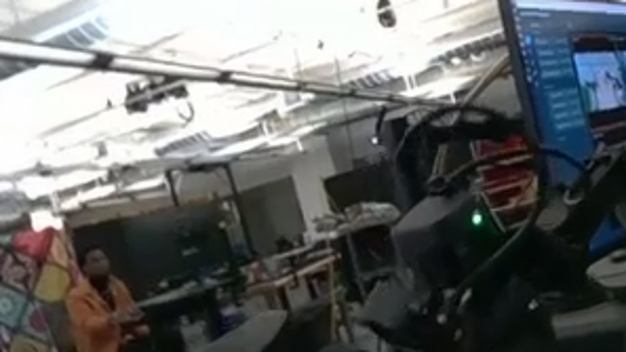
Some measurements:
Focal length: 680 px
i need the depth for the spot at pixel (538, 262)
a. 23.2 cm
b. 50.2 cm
b.
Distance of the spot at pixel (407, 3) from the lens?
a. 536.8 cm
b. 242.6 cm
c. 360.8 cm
a.
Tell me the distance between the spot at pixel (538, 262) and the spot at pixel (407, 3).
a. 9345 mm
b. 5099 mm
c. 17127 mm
b.
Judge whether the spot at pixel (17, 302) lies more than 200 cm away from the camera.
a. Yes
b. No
a.
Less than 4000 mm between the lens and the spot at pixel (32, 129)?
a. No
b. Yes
a.
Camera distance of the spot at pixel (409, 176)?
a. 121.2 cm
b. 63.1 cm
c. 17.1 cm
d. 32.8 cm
a.
